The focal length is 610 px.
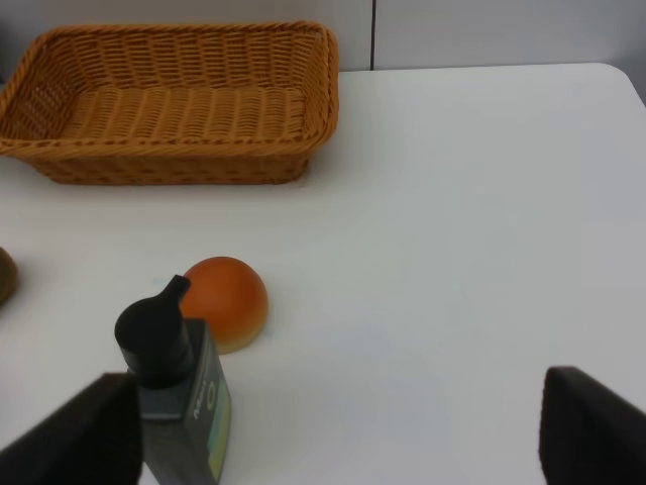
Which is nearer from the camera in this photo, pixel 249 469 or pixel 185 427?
pixel 185 427

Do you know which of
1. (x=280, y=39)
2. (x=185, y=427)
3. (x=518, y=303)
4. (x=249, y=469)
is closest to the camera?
(x=185, y=427)

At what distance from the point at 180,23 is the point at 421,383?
0.43 meters

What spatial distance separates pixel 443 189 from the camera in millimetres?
543

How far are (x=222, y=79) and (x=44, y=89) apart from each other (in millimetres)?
172

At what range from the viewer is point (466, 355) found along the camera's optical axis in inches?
16.98

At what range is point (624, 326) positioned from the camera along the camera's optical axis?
44.6cm

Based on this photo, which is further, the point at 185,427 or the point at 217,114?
the point at 217,114

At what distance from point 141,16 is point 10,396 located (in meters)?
0.41

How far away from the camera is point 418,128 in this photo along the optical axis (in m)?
0.60

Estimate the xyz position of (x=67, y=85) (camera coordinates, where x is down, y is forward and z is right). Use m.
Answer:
(-0.160, 0.630, -0.262)

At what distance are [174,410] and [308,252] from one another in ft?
0.74

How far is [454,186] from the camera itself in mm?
546

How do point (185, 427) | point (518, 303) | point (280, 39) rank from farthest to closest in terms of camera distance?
point (280, 39) > point (518, 303) > point (185, 427)

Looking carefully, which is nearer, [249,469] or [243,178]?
[249,469]

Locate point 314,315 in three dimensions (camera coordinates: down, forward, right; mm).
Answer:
(54, 454, -8)

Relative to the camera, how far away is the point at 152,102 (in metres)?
0.64

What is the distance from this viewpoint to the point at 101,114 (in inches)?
24.79

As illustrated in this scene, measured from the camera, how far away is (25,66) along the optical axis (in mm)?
574

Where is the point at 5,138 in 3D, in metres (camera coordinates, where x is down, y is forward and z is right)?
(-0.083, 0.493, -0.254)

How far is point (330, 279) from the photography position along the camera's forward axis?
47.7 cm

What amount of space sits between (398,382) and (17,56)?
0.55 m

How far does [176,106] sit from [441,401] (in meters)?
0.41
